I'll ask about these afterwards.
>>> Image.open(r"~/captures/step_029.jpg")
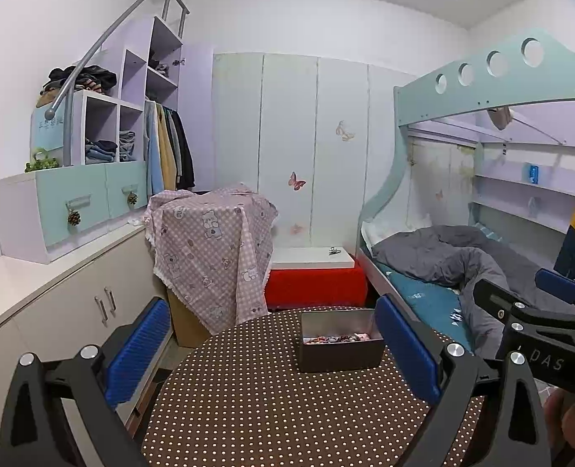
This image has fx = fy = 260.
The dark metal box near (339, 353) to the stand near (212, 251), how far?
89.7 cm.

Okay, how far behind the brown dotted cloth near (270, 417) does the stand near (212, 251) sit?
85.6 cm.

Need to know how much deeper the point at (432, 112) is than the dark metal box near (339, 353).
86.6 cm.

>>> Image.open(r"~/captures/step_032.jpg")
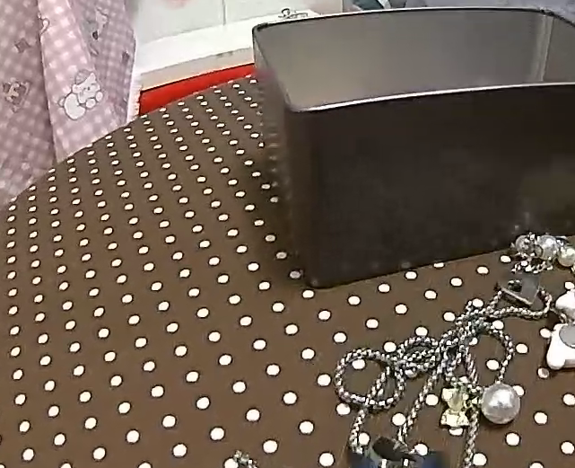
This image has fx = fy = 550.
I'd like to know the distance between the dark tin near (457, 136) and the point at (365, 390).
8.2 cm.

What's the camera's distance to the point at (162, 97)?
134.6 cm.

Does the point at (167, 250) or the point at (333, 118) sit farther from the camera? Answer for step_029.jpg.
The point at (333, 118).

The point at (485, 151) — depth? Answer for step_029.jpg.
170.1 cm.

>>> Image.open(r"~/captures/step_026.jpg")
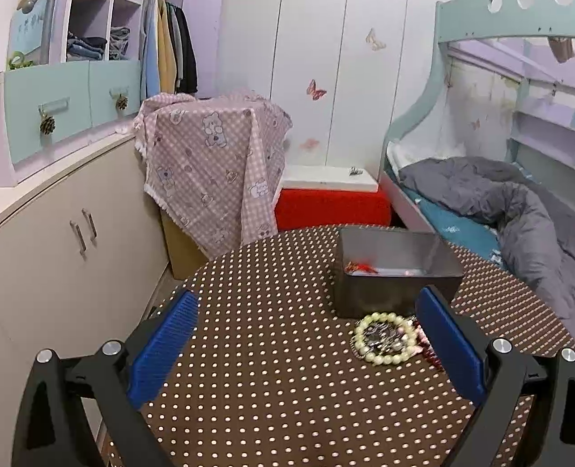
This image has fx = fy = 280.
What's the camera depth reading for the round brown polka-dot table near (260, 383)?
22.6 cm.

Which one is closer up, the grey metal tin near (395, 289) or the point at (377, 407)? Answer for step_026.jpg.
The point at (377, 407).

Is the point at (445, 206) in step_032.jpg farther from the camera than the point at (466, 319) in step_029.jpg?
No.

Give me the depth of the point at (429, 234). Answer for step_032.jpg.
18.7 cm.

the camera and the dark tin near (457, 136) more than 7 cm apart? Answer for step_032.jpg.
Yes.

